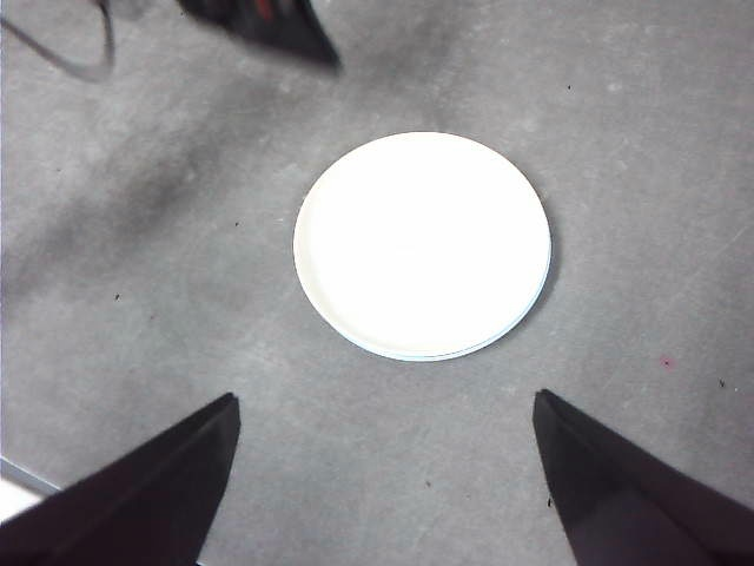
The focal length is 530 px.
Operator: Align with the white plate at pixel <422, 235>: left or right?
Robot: right
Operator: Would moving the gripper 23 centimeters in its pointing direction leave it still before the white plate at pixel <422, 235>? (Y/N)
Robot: Y
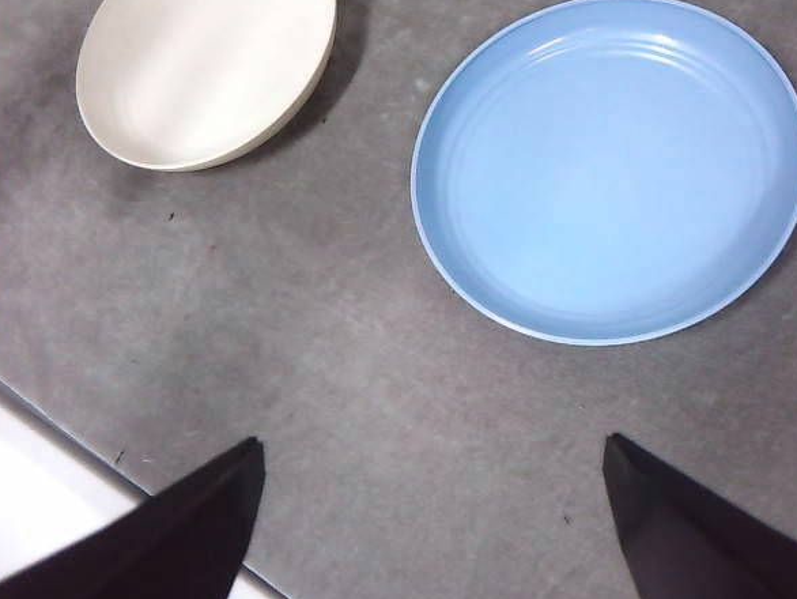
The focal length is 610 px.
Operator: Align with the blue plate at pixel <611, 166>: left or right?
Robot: right
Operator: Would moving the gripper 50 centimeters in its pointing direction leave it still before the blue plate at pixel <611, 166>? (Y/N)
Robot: N
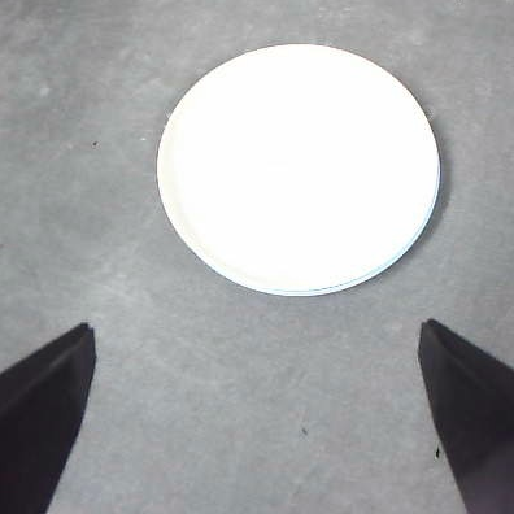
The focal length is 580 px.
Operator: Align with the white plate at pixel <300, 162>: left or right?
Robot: right
